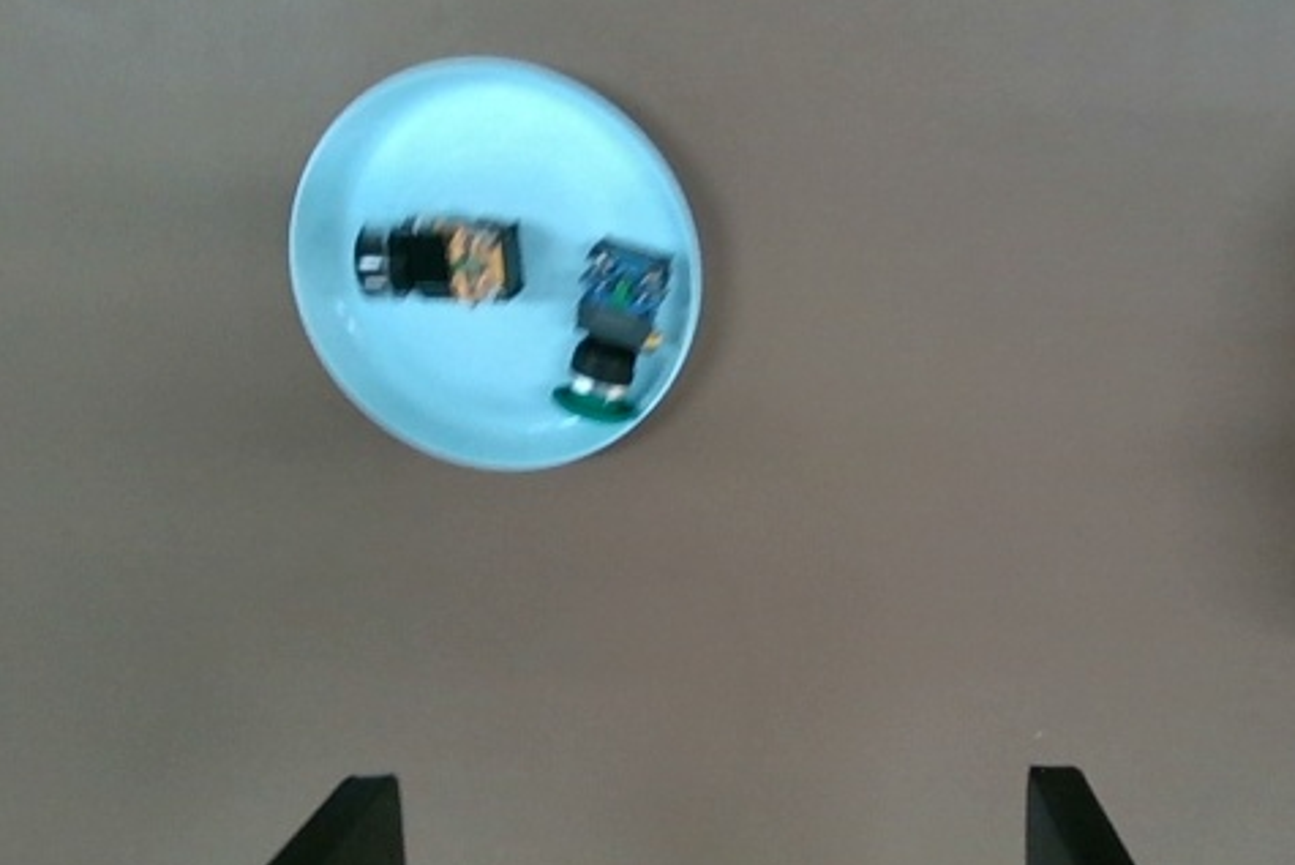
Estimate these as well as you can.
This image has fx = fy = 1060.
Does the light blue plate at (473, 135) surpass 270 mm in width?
no
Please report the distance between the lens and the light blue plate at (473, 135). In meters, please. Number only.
0.465
